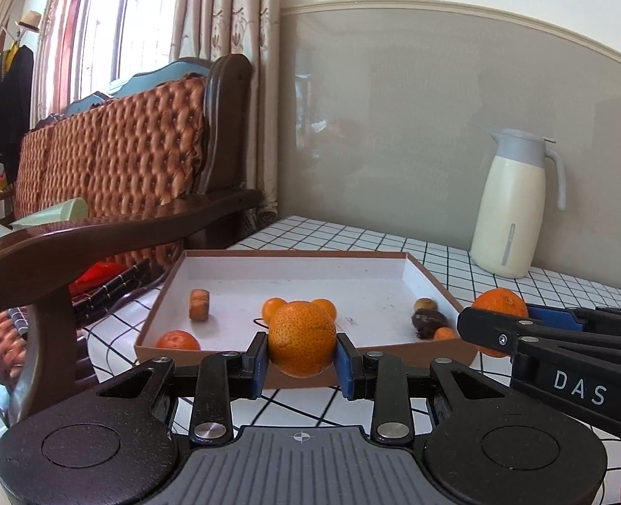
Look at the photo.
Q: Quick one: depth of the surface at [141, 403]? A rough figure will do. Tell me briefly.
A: The surface at [141, 403] has a depth from the camera of 6 cm.
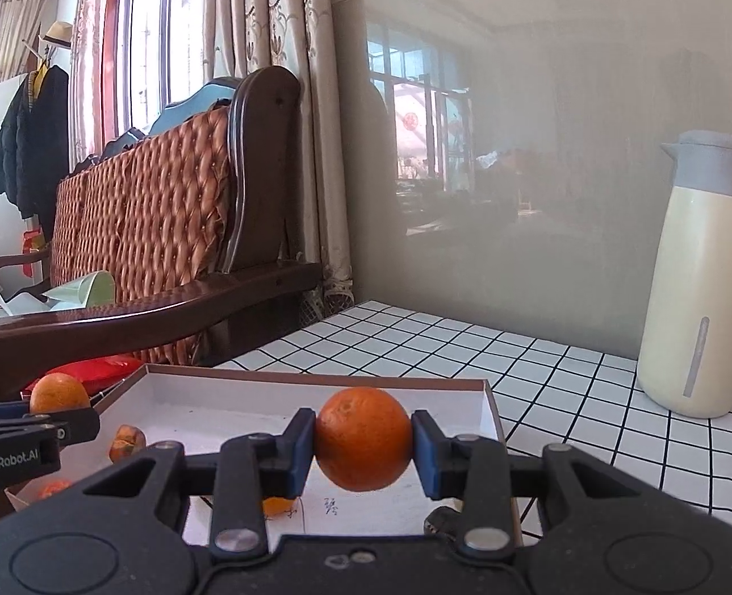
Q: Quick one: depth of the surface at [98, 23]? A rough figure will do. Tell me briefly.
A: The surface at [98, 23] has a depth from the camera of 136 cm.
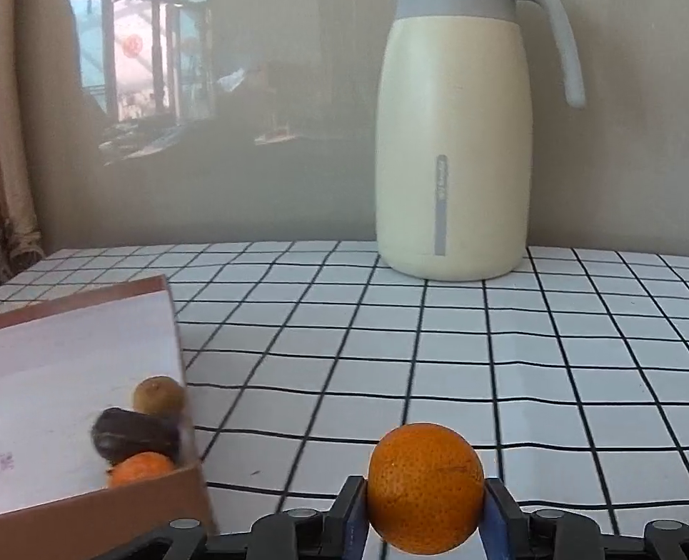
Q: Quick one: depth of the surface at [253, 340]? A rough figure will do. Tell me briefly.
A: The surface at [253, 340] has a depth from the camera of 36 cm.
